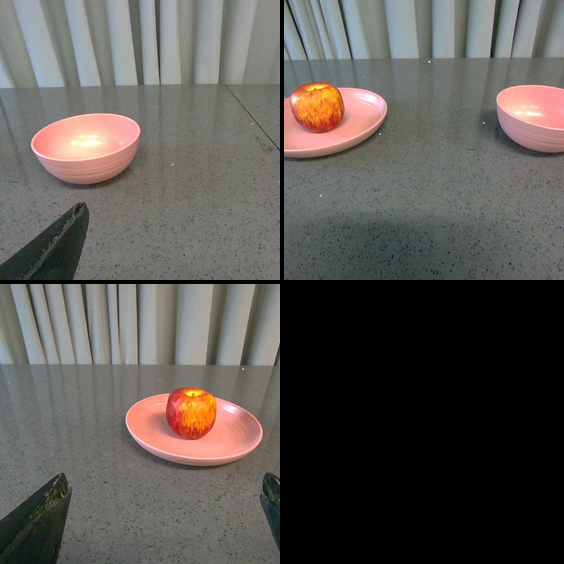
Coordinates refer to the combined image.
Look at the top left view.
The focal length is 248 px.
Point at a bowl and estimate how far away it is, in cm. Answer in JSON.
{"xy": [86, 147], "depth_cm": 37.9}
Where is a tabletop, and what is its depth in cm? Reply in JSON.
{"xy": [279, 149], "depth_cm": 39.4}
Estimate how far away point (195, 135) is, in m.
0.436
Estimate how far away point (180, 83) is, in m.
0.741
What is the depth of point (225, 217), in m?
0.267
